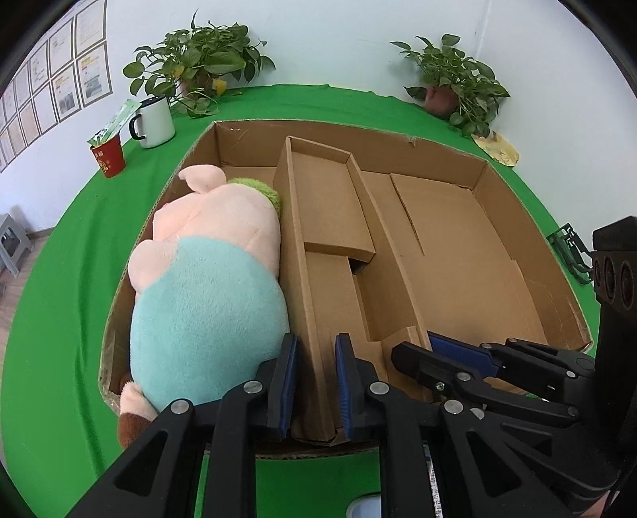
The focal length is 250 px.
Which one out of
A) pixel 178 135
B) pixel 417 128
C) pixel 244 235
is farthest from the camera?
pixel 417 128

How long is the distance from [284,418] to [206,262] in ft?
0.261

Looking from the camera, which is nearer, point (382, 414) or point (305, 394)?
point (382, 414)

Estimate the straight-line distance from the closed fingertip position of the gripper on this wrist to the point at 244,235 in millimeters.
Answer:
74

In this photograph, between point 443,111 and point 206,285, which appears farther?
point 443,111

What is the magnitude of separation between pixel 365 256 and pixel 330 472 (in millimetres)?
174

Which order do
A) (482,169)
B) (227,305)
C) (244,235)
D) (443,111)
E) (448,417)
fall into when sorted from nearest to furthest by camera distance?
(448,417)
(227,305)
(244,235)
(482,169)
(443,111)

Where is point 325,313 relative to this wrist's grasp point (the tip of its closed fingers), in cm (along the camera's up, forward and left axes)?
(1.1, 2.5, -0.5)

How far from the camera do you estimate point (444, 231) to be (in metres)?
0.286

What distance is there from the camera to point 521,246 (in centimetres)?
26.5

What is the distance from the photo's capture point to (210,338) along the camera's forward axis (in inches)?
3.51

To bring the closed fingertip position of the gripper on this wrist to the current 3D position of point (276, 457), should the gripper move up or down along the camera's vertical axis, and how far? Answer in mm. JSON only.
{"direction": "down", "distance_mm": 53}

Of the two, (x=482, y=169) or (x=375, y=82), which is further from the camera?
(x=375, y=82)

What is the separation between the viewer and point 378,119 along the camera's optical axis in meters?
0.551

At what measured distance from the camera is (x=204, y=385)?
81mm

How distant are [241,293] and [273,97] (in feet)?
2.501

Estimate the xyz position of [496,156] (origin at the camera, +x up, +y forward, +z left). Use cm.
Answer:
(40.4, 58.8, -60.4)

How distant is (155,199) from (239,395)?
33.9 cm

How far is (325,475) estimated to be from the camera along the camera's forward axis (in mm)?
137

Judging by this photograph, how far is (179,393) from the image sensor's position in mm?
75

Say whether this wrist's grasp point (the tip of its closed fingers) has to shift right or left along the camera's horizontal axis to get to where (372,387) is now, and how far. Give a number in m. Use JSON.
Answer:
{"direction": "right", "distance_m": 0.018}

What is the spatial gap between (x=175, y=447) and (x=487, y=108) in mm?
952

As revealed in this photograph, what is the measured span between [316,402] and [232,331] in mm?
48

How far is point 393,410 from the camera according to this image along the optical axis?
0.063 meters

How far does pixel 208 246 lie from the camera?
0.115 meters

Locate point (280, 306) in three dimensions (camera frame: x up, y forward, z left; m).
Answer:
(-0.016, 0.125, 0.020)

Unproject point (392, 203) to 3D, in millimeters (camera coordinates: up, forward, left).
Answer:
(95, 301, -98)
